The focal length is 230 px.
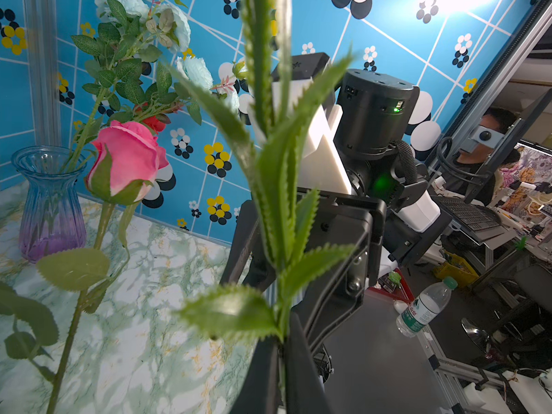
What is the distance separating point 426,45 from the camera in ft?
1.69

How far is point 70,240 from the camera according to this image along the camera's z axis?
20.48 inches

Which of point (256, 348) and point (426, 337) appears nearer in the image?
point (256, 348)

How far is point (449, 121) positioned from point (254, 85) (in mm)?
726

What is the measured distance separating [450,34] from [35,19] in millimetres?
937

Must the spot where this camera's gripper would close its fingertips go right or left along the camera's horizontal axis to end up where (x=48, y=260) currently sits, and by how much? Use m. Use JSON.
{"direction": "left", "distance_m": 0.139}

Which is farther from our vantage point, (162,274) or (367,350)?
(367,350)

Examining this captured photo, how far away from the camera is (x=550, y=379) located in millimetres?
702

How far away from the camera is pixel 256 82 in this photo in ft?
0.23

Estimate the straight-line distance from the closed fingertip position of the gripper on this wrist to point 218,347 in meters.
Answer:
0.51

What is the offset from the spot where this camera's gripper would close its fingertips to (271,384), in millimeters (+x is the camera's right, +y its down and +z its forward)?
(-2, -2, -34)

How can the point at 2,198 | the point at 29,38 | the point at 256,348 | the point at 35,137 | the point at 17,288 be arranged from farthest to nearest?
the point at 35,137 > the point at 2,198 > the point at 29,38 > the point at 17,288 > the point at 256,348

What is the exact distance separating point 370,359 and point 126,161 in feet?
2.43

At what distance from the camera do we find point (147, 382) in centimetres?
43.0

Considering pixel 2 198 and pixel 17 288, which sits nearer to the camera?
pixel 17 288

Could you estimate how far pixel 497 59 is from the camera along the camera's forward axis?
1.713ft

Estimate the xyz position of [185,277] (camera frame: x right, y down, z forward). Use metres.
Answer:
(-0.238, 0.171, 0.619)

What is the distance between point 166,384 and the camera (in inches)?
17.30

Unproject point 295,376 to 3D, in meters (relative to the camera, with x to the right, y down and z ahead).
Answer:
(0.005, 0.043, 0.066)

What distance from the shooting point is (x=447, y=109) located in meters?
0.58

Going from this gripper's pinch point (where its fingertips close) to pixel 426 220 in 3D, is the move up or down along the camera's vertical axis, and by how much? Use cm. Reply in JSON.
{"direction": "up", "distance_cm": 3.1}

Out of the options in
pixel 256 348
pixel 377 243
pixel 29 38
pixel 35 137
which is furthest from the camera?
pixel 35 137

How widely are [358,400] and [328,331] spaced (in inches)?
22.23

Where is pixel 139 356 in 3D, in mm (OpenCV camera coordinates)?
(-259, 264, 455)

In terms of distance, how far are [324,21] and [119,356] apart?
0.76m

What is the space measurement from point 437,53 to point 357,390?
768mm

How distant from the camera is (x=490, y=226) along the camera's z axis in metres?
0.64
